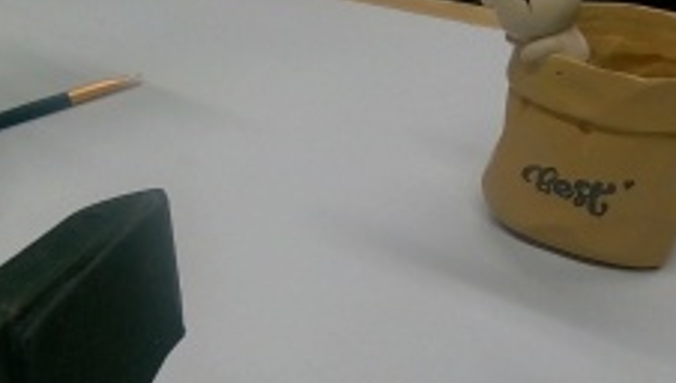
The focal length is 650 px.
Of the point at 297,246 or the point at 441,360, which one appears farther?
the point at 297,246

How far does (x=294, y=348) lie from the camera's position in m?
0.212

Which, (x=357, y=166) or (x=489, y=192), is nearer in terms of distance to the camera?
(x=489, y=192)

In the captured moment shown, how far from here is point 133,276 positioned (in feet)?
0.270

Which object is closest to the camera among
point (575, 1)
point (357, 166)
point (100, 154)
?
point (575, 1)

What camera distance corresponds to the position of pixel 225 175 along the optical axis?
0.307m

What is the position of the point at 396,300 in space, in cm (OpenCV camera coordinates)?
(2.1, 3.8, 22.6)

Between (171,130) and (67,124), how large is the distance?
5.9cm

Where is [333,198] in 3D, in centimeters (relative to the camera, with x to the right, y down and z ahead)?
(-0.1, 0.3, 28.4)

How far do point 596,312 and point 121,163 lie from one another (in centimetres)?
22.8

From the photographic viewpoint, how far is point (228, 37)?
46.4cm

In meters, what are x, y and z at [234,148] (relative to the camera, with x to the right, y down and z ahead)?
(-0.049, -0.021, 0.329)

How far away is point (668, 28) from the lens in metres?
0.232

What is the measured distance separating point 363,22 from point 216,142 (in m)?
0.190

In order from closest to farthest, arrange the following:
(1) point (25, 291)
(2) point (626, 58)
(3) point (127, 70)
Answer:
(1) point (25, 291), (2) point (626, 58), (3) point (127, 70)

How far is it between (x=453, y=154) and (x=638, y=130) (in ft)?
0.394

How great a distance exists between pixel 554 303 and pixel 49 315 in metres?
0.185

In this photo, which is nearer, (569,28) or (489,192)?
(569,28)

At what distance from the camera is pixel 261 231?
267 millimetres

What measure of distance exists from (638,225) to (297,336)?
4.79 inches

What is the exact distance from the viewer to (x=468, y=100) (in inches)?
14.08

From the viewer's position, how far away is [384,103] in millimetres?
362

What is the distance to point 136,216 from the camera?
3.31 inches
